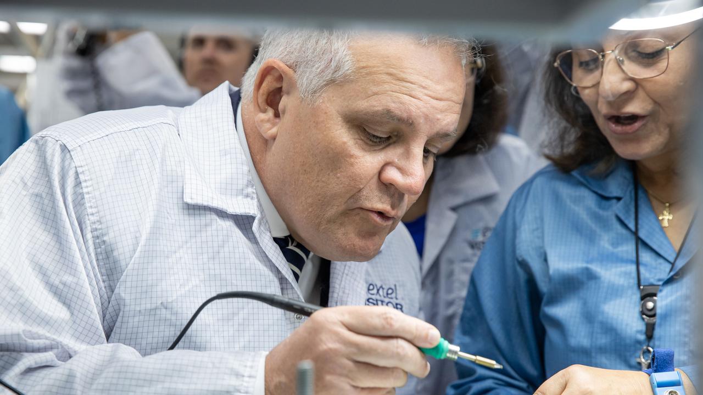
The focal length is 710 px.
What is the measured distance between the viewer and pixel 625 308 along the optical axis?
160 centimetres

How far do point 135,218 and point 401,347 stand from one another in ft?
2.00

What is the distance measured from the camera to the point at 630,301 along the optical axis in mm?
1607

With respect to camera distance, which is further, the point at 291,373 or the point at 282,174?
the point at 282,174

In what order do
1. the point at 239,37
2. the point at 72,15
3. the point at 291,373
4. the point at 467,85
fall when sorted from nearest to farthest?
the point at 72,15
the point at 291,373
the point at 239,37
the point at 467,85

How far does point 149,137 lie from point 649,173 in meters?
1.21

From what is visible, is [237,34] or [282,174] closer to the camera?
[237,34]

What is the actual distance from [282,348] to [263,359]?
0.04 metres

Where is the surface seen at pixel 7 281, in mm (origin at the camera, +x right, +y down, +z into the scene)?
(-578, 141, 1201)

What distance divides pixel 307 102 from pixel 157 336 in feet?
1.75

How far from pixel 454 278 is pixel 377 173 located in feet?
3.58

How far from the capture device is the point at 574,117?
1910mm

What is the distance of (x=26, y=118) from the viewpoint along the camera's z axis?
2.88 m

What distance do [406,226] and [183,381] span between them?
1384 millimetres

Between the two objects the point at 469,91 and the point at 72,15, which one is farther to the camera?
the point at 469,91

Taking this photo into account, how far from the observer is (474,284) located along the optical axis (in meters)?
1.83

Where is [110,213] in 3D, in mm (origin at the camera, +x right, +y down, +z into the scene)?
(-463, 31, 1370)

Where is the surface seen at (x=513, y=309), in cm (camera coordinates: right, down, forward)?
(40, 27, 176)

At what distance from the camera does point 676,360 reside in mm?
1518

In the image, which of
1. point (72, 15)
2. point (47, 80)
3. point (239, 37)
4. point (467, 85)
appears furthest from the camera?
point (47, 80)

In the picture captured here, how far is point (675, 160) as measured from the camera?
1.70 meters

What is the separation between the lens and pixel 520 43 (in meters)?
1.07

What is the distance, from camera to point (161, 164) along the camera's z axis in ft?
4.85
